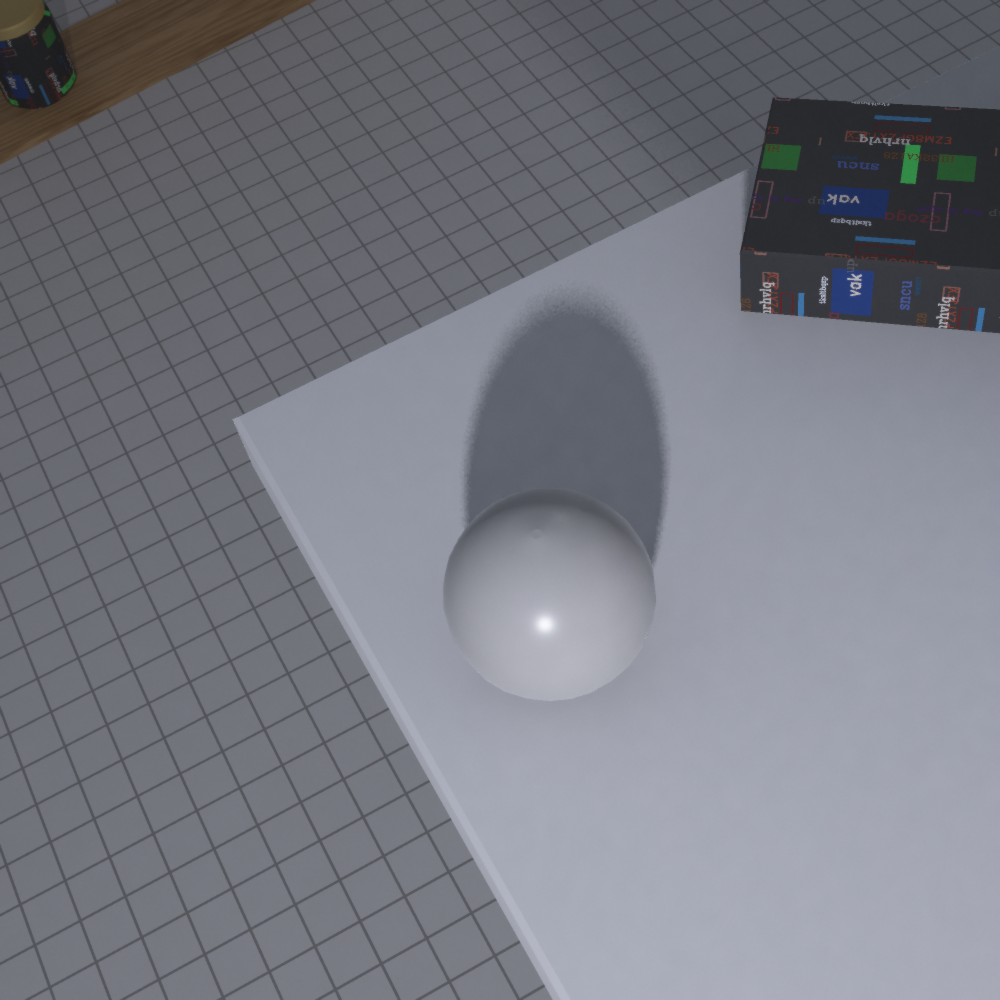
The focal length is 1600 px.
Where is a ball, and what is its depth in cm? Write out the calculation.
Location: (549, 594)
Edges: (549, 487), (549, 700)
Apparent size = 700 − 487 = 213 px
True size ≈ 5.5 cm
Depth = focal length × true size / apparent size = 1600 × 5.5 / 213 = 41.3 cm
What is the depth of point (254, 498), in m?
1.473
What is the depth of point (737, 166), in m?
1.639
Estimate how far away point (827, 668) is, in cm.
43.5
